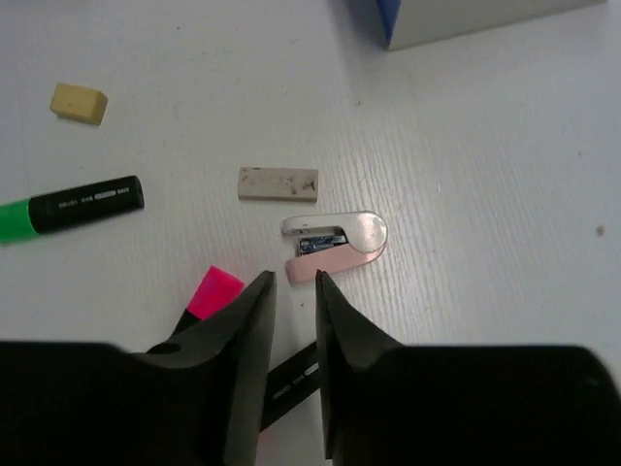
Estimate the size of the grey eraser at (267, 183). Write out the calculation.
Actual size ≈ 5.4 cm
Endpoints: (239, 183), (317, 185)
Size in pixels = sqrt((317 - 239)^2 + (185 - 183)^2) = 78 px
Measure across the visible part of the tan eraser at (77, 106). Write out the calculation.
Actual size ≈ 2.4 cm
Endpoints: (75, 119), (82, 87)
Size in pixels = sqrt((82 - 75)^2 + (119 - 87)^2) = 33 px
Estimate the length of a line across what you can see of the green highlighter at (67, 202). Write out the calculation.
Actual size ≈ 2.5 cm
Endpoints: (64, 190), (74, 226)
Size in pixels = sqrt((74 - 64)^2 + (226 - 190)^2) = 37 px
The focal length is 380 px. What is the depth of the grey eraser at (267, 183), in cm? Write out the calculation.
Distance from the camera = focal length * actual size / size in pixels = 380 * 5.4 / 78 = 26.3 cm
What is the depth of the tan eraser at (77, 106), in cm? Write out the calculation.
Distance from the camera = focal length * actual size / size in pixels = 380 * 2.4 / 33 = 27.6 cm
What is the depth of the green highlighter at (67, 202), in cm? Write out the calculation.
Distance from the camera = focal length * actual size / size in pixels = 380 * 2.5 / 37 = 25.7 cm
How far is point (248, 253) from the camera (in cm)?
26.2
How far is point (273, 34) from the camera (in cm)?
28.6
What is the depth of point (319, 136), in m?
0.273
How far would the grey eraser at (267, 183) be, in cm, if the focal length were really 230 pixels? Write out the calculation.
Distance from the camera = focal length * actual size / size in pixels = 230 * 5.4 / 78 = 15.9 cm
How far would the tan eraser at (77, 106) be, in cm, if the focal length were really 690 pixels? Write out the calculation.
Distance from the camera = focal length * actual size / size in pixels = 690 * 2.4 / 33 = 50.2 cm
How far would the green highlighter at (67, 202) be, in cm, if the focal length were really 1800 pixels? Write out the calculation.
Distance from the camera = focal length * actual size / size in pixels = 1800 * 2.5 / 37 = 121.6 cm
